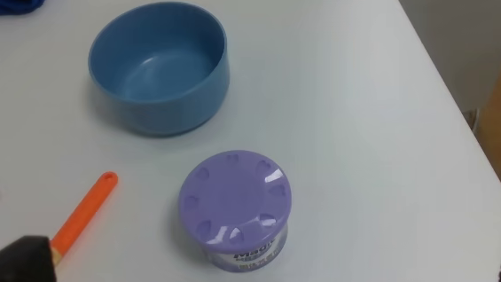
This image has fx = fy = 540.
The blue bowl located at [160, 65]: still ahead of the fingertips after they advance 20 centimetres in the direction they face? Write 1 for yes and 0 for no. 1
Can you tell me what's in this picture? A blue bowl, a round container with a purple lid and an orange-handled item sit on a white table, with a bit of something dark blue at the top left corner and a dark shape at the lower left edge.
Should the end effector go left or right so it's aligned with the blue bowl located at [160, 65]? left
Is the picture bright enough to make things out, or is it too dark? It's evenly lit and bright enough to make things out, though a little soft.
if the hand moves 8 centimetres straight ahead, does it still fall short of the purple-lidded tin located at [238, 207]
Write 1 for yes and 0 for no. 1
